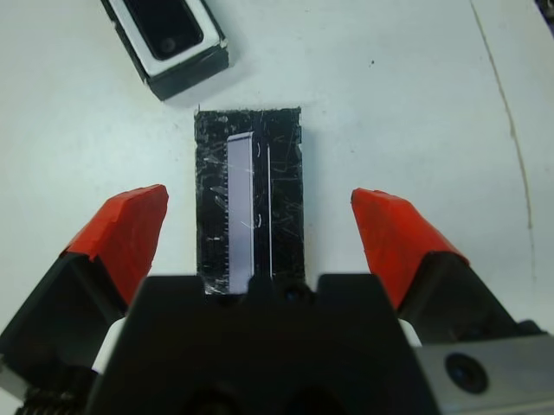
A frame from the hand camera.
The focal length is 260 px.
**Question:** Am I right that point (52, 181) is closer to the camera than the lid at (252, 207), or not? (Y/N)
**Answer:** N.

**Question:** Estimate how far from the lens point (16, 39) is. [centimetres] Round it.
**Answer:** 16 cm.

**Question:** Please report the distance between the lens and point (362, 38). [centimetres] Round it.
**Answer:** Depth: 16 cm.

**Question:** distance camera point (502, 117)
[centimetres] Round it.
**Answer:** 15 cm from the camera.

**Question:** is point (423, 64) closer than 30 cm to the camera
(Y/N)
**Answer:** Y.

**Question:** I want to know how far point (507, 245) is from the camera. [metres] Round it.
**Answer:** 0.15 m or so.

